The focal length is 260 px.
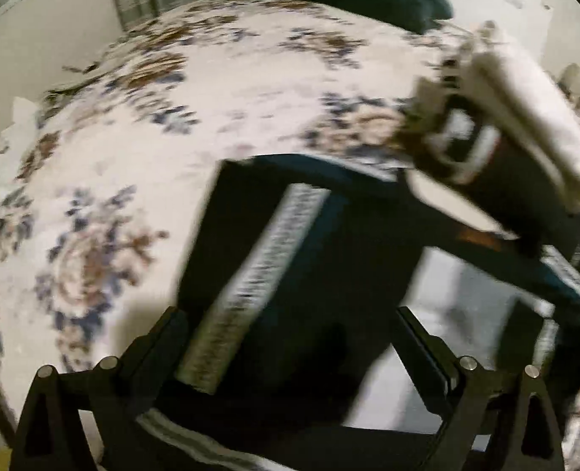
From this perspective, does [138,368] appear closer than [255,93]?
Yes

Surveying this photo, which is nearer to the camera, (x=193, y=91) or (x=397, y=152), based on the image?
(x=397, y=152)

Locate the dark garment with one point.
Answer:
[285,252]

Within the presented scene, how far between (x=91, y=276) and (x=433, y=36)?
1.26 metres

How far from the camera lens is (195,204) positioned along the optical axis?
12.54 inches

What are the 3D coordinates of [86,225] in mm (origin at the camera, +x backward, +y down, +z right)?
(-309, -15, -318)

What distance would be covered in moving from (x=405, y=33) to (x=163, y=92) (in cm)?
83.4

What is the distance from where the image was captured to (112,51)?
69.0 cm

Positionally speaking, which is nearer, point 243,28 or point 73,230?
point 73,230

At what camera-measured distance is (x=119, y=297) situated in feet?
0.86

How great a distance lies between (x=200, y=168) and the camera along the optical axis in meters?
0.35

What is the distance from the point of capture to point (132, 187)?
33.9 centimetres

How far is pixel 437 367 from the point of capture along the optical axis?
0.229ft

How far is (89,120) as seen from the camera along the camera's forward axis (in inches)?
17.43

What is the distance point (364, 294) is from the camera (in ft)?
0.80

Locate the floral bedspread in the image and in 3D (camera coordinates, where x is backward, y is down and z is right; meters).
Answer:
(124,125), at (-0.415, -0.227, -0.341)

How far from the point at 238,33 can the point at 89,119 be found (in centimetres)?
51.9

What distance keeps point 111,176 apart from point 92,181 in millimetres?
47

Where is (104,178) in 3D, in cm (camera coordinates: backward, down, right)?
(-35.1, -9.8, -31.9)
